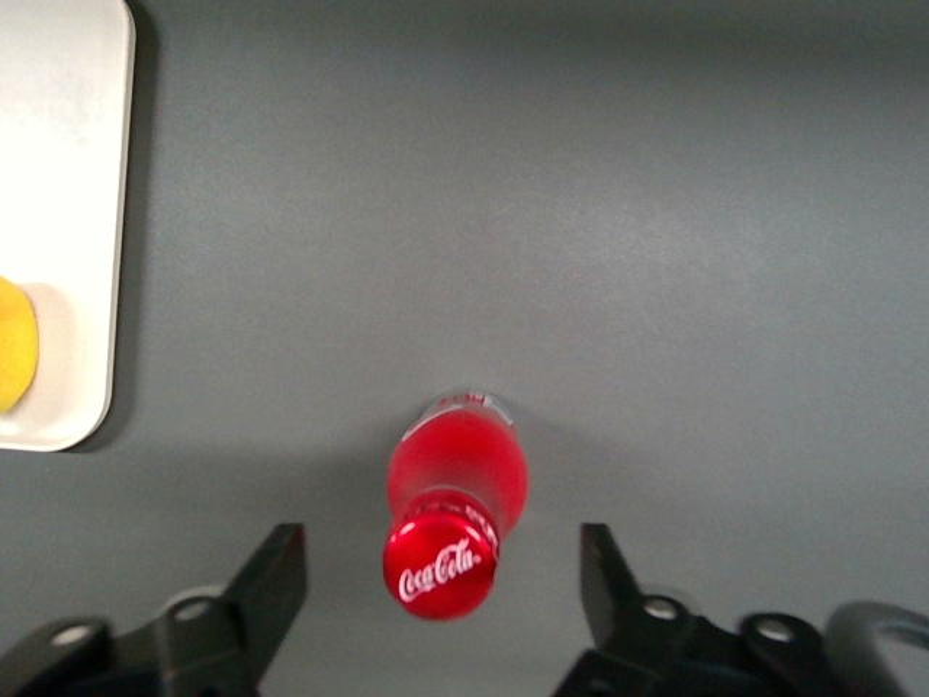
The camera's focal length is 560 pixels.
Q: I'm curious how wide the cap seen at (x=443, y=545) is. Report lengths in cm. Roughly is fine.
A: 3 centimetres.
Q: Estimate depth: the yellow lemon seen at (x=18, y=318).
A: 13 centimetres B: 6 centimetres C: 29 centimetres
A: C
